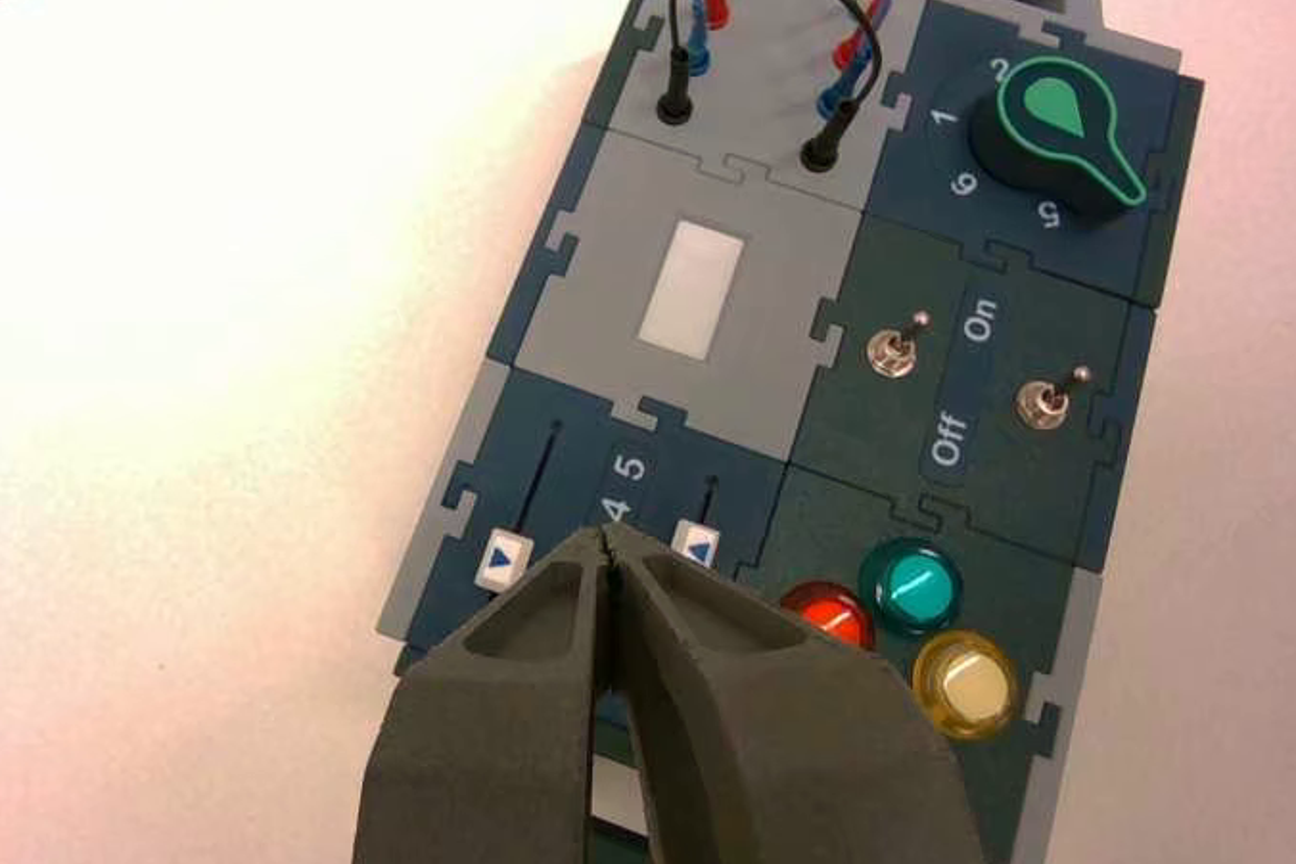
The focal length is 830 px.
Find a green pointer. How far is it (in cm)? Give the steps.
Location: (1043, 140)
Endpoints: (1022, 61), (1073, 210)
Apparent size = sqrt((1073 - 1022)**2 + (210 - 61)**2) = 157 px
True size ~ 5.6 cm
Depth = focal length * true size / apparent size = 830 * 5.6 / 157 = 29.6 cm
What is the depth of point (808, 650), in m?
0.088
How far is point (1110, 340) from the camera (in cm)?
29.1
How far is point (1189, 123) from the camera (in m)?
0.311
